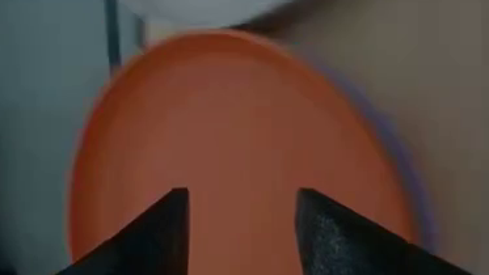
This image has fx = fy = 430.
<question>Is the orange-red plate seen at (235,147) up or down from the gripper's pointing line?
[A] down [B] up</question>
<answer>A</answer>
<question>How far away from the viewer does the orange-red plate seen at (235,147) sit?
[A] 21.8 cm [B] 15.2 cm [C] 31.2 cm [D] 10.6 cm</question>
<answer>A</answer>
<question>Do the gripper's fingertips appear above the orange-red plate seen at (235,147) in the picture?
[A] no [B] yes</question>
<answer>A</answer>
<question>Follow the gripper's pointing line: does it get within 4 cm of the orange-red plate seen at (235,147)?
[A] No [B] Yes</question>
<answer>B</answer>
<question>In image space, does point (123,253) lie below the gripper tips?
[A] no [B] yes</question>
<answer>B</answer>
